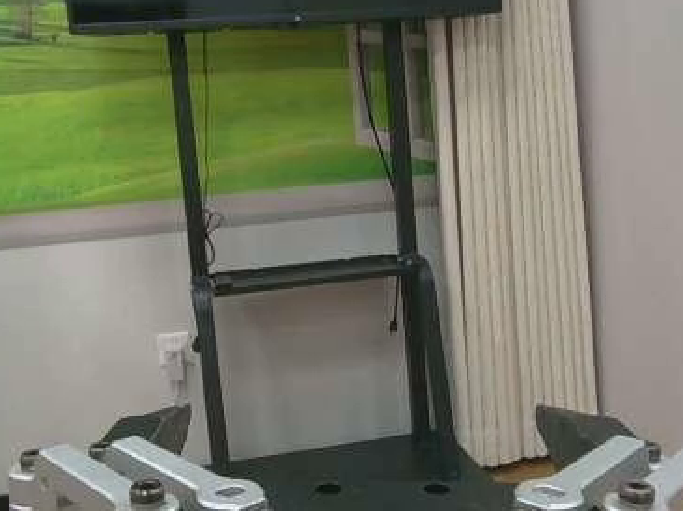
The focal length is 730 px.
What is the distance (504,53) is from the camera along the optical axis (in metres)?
1.799

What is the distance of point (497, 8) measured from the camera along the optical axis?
169.3 cm

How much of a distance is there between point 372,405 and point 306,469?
0.280m

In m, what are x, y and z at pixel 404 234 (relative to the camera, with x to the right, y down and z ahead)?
(0.156, -0.054, 1.848)

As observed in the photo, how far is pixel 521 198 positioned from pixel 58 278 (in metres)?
1.182

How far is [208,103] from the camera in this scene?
1834 mm

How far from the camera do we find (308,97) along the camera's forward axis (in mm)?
1876

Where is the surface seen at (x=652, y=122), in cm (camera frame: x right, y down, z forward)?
(68.6, -29.5, 162.4)

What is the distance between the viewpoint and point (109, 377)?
188.0 centimetres

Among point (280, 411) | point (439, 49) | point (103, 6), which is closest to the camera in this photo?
point (103, 6)

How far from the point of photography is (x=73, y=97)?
1.778 m

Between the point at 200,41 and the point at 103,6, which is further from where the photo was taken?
the point at 200,41

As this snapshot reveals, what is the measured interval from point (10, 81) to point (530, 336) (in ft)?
4.738

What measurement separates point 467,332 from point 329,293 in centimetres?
37.3

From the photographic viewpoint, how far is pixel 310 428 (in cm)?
198.7

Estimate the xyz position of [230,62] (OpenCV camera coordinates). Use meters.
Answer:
(-0.280, -0.485, 1.831)

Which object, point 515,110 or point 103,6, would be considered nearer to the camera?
point 103,6

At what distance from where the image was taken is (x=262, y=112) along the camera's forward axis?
6.103ft

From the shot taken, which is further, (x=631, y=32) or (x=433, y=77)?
(x=433, y=77)

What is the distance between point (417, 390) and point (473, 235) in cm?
42.6

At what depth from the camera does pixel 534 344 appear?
1903 mm

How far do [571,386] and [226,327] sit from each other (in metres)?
0.917

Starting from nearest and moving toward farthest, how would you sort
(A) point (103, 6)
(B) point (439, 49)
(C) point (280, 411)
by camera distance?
(A) point (103, 6)
(B) point (439, 49)
(C) point (280, 411)
